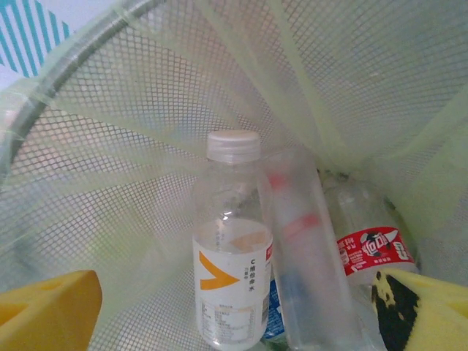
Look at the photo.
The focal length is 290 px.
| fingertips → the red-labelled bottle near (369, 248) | 19 cm. |
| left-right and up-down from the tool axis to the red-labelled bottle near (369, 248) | Right 11 cm; down 9 cm. |
